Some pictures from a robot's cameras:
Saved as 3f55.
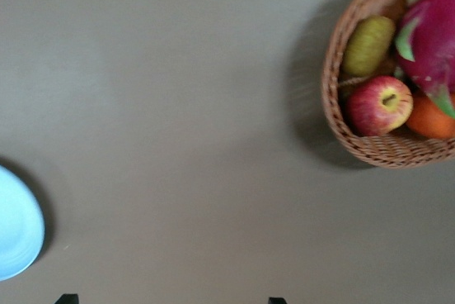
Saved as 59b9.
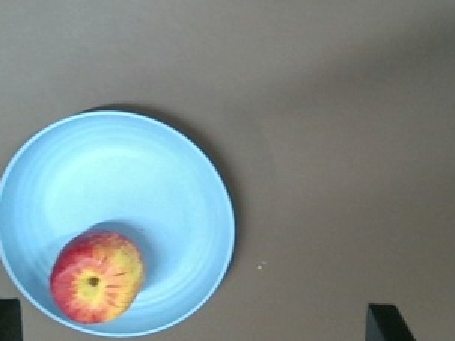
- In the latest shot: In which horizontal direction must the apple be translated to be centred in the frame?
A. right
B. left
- A
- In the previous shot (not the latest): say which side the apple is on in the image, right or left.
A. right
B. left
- A
